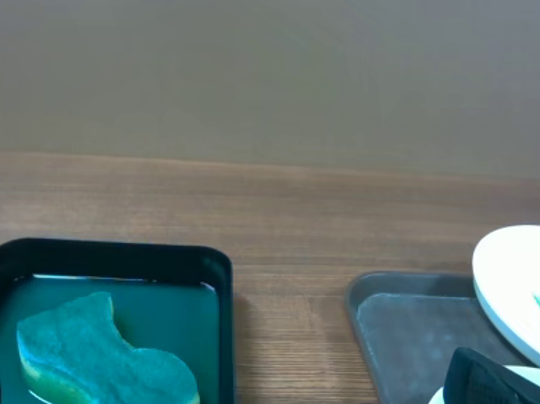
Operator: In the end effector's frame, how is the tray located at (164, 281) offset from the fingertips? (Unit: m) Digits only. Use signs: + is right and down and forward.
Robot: [-0.049, 0.145, 0.246]
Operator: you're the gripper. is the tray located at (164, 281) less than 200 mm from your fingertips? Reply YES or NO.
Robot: NO
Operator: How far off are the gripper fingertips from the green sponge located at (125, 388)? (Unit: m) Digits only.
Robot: 0.183
